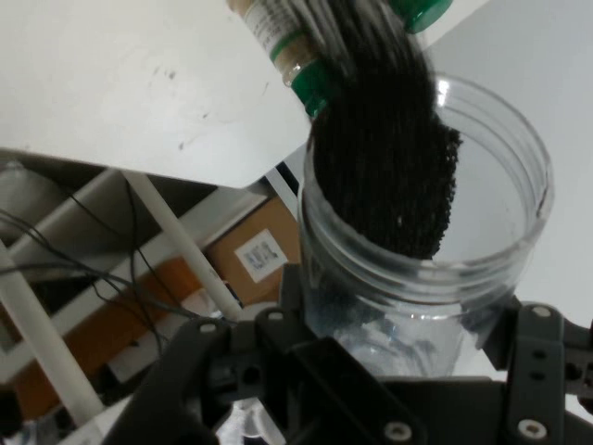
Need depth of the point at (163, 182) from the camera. 137.1 centimeters.
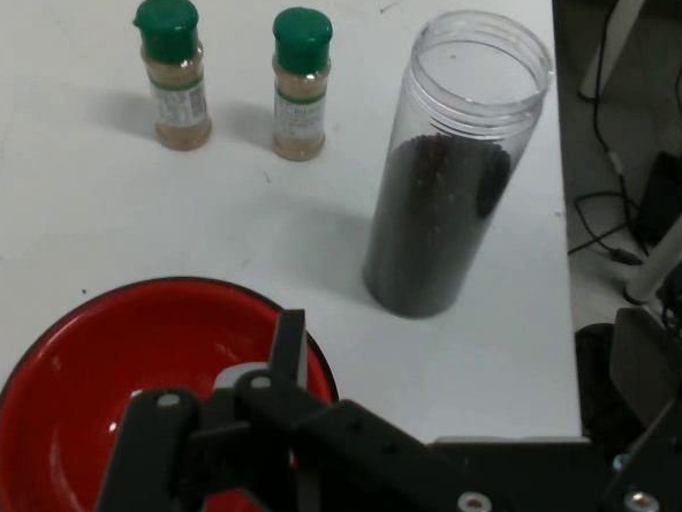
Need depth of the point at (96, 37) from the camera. 54.3 centimeters.
